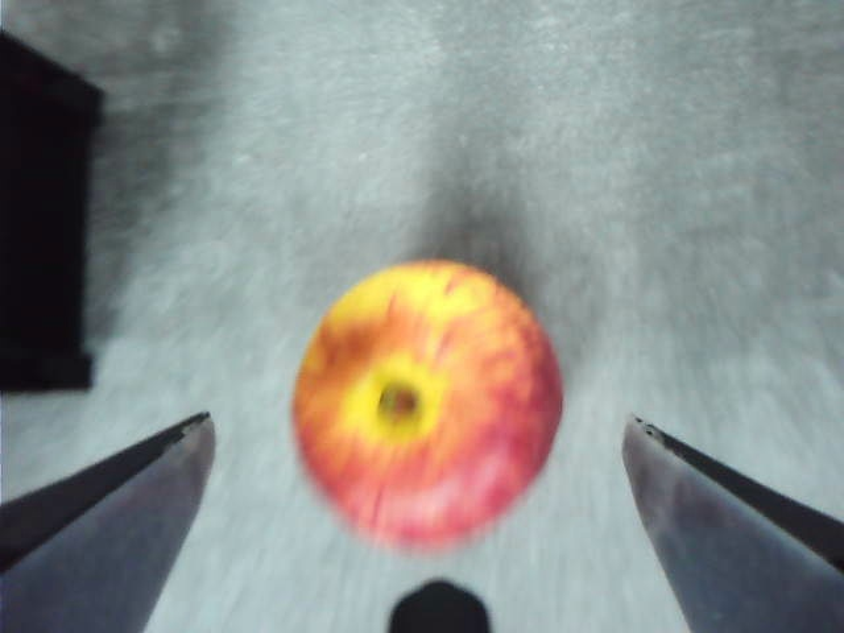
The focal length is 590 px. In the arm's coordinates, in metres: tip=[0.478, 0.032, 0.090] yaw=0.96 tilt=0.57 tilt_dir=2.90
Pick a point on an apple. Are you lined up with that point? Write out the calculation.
Apple: at (429, 398)
Going straight down, the gripper lands at: (438, 428)
Offset right in the image ~ -0.002 m
Offset up in the image ~ 0.007 m
Image right, in the arm's axes = (cos(yaw), sin(yaw)) = (cos(0.96), sin(0.96)) = (0.574, 0.819)
Image up, in the arm's axes = (-sin(yaw), cos(yaw)) = (-0.819, 0.574)
Move = offset right * image right + offset up * image up = -0.002 * (0.574, 0.819) + 0.007 * (-0.819, 0.574) = (-0.007, 0.002) m
New position = tip + move = (0.478, 0.032) + (-0.007, 0.002) = (0.471, 0.034) m
Distance to move = sqrt((-0.007)**2 + 0.002**2) = 0.007 m
Lined up (within 0.02 m)? 0.007 < 0.02, so yes
